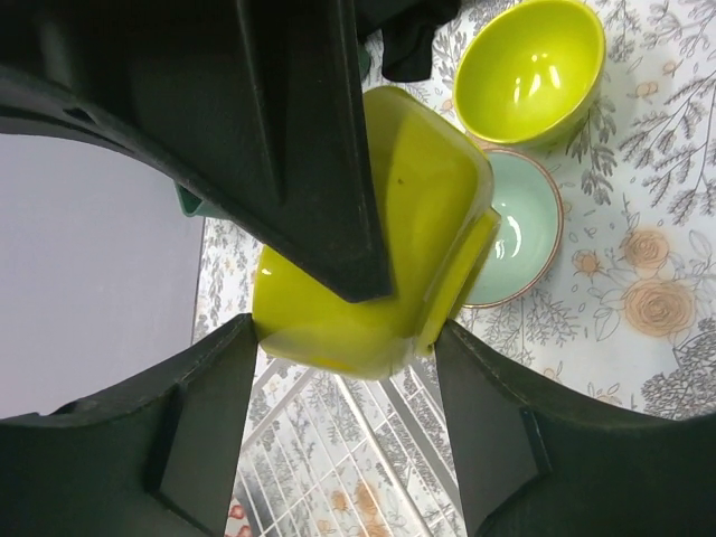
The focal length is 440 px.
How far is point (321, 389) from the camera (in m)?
0.490
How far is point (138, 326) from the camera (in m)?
0.649
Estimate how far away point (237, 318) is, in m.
0.138
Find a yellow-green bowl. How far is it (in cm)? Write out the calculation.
Pixel: (530, 69)
Opposite edges: (458, 72), (601, 72)
Size in pixels = 601 - 458 = 143 px
True size ~ 10.8 cm
Distance from the camera = focal length * true size / size in pixels = 440 * 10.8 / 143 = 33.2 cm
